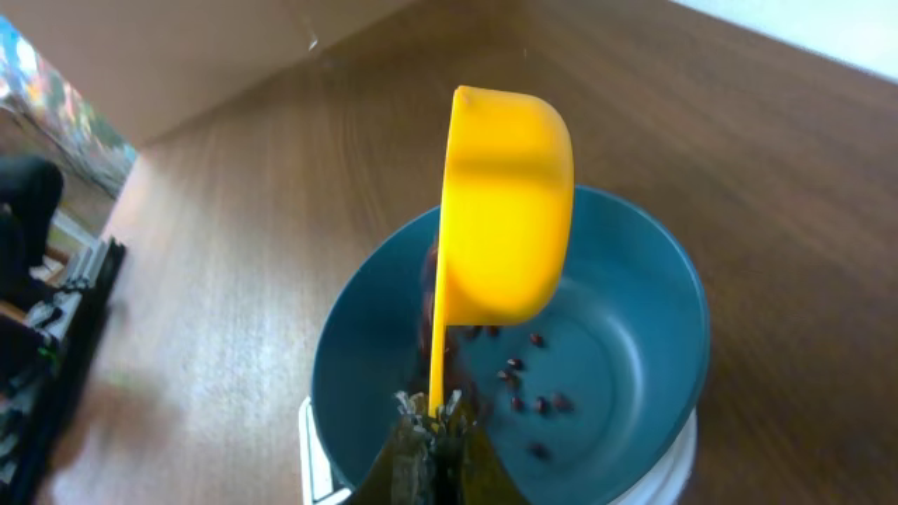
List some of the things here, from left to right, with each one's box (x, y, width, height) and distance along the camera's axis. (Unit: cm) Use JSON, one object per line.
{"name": "blue bowl", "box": [311, 187, 399, 317], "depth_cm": 22.8}
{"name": "dark brown bean", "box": [528, 442, 22, 18], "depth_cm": 21.7}
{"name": "dark brown bean", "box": [553, 393, 21, 19], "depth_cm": 22.7}

